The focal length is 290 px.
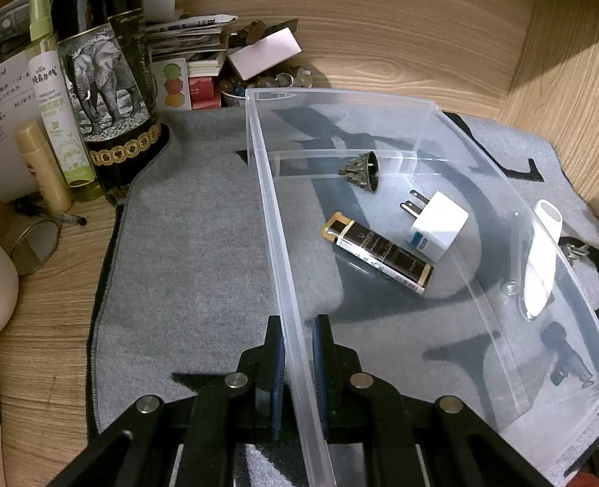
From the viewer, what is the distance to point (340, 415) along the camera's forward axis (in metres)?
0.07

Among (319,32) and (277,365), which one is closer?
(277,365)

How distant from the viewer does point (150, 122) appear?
0.19 m

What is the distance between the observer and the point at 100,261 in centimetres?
18.8

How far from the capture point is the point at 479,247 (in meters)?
0.18

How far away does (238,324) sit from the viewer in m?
0.16

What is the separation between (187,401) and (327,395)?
0.04 meters

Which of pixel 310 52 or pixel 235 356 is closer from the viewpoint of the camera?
pixel 235 356

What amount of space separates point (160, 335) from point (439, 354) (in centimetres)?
16.5

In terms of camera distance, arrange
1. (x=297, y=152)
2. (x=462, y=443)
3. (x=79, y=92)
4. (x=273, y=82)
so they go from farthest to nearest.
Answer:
(x=273, y=82) → (x=297, y=152) → (x=79, y=92) → (x=462, y=443)

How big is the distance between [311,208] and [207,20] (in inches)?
7.84

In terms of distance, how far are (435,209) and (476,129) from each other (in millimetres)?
286

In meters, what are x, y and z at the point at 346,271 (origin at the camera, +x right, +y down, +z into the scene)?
(0.030, 0.018, 0.185)

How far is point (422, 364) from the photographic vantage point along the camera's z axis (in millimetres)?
147

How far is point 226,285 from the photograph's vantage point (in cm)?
17.3

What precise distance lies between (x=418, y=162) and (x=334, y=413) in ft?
0.79

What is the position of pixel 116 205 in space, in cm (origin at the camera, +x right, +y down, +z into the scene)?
(-16.2, -3.4, 21.8)

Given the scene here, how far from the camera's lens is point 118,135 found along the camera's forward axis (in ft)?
0.56

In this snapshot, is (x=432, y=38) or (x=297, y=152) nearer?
(x=297, y=152)

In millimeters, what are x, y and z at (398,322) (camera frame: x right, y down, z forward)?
(60, 48, 165)

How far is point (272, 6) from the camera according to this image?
0.876 ft

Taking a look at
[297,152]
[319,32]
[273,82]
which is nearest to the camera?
[297,152]

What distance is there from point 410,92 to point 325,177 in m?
0.29
